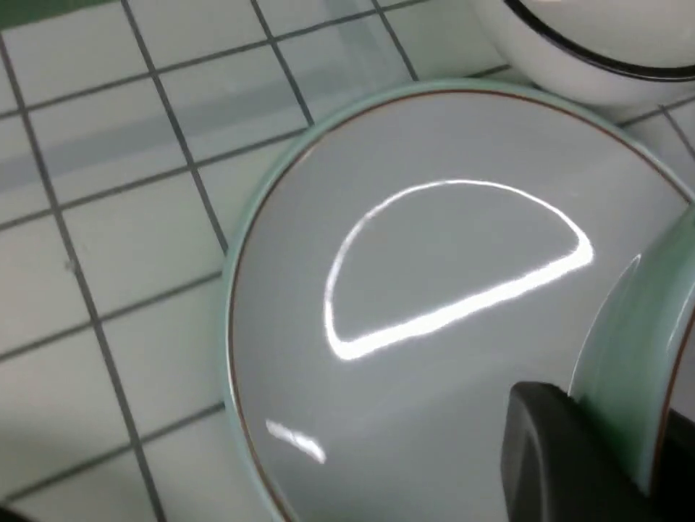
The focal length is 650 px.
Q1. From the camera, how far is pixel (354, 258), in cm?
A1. That's 20.3 centimeters.

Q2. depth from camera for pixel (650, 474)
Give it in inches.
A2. About 3.3 inches.

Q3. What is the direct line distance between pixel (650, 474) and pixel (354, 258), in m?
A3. ~0.128 meters

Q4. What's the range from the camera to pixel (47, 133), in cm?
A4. Somewhere near 20.7 centimeters.

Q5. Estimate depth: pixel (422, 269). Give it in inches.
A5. Its depth is about 8.3 inches.

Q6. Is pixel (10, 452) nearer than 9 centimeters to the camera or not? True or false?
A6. False.

